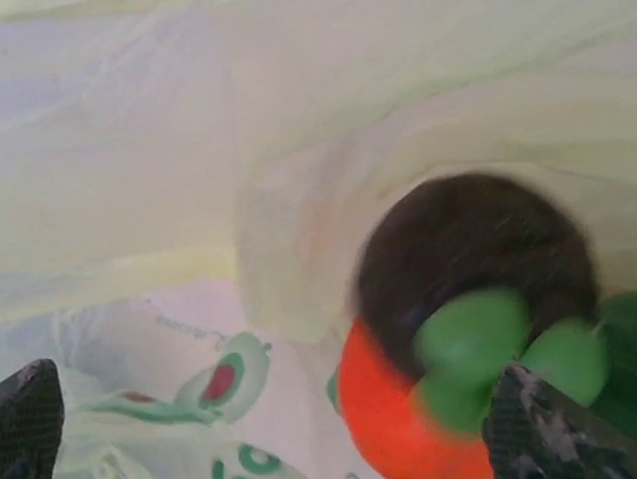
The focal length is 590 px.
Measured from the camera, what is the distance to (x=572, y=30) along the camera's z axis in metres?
0.242

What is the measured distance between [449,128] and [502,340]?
0.136 m

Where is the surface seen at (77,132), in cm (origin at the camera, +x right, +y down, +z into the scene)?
(-14.6, -6.5, 34.0)

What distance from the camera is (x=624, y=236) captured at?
0.220 meters

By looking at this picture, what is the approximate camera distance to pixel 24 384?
0.078m

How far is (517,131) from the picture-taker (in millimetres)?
252

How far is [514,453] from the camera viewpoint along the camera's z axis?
90 millimetres

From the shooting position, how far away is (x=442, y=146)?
0.894ft

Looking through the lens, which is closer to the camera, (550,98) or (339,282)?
(550,98)

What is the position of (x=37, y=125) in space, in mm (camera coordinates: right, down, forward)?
(-173, -70, 343)

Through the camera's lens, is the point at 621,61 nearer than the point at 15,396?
No

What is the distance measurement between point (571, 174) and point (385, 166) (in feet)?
0.278

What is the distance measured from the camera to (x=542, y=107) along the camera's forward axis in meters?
0.246

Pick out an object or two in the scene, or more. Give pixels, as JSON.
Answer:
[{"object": "brown fruit", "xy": [470, 246]}]

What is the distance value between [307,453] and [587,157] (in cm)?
18.5

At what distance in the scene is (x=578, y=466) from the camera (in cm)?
7.6
